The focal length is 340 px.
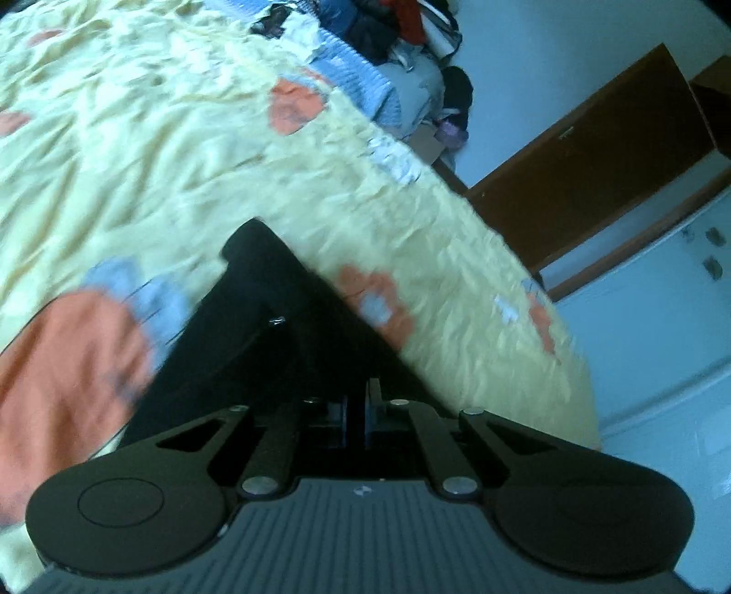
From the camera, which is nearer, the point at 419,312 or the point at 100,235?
the point at 100,235

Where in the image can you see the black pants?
[274,329]

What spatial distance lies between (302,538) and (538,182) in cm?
255.2

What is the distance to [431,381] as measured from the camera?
315mm

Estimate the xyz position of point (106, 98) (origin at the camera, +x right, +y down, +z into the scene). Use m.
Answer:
(-0.238, -0.193, 0.203)

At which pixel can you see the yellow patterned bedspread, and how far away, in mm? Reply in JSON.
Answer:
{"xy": [137, 151], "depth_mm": 211}

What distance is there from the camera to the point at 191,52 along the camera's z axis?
0.310 meters

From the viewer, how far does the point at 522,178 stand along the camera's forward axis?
2.090m

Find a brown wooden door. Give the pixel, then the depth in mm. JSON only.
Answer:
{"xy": [585, 169], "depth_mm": 1875}

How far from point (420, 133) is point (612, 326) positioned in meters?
1.422

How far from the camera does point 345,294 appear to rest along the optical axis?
0.975ft

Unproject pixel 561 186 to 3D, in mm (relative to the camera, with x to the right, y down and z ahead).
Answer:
(1416, -854, 2021)

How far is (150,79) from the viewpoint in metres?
0.246

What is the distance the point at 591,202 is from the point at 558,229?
35.6cm

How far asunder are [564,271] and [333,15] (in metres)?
2.277

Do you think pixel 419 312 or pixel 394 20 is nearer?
pixel 419 312

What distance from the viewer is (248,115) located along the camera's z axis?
1.064 feet

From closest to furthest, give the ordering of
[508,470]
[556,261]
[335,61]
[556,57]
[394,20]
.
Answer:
1. [508,470]
2. [335,61]
3. [394,20]
4. [556,57]
5. [556,261]

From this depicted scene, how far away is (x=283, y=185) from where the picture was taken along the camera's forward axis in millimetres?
312

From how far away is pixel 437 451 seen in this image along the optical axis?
2.81 inches
